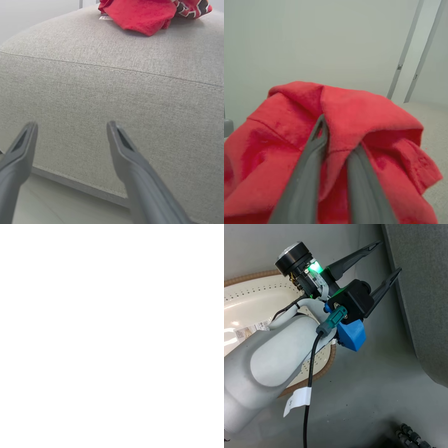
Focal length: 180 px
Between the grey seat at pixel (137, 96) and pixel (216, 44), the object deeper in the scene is pixel (216, 44).
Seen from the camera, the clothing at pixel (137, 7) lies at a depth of 27.6 centimetres.
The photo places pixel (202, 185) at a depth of 27.0 centimetres.
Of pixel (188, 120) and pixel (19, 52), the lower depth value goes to pixel (188, 120).
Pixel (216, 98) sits 23.1 centimetres from the camera.
